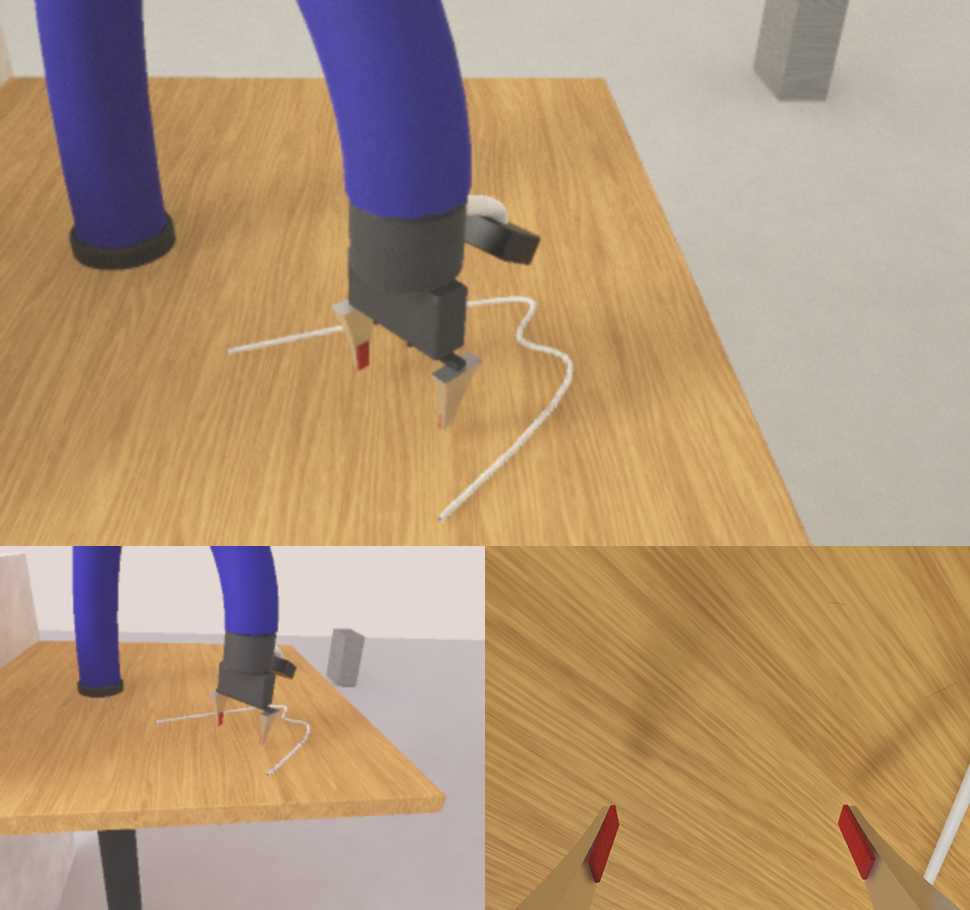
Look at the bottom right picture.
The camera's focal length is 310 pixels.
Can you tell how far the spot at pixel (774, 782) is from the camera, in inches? 4.8 inches
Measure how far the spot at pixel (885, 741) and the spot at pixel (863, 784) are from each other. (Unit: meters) 0.021 meters
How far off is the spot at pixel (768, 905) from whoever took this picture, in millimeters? 168 millimeters
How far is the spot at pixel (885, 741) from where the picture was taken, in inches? 4.3 inches
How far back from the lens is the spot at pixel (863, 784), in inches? 4.8 inches
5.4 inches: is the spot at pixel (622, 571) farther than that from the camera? no
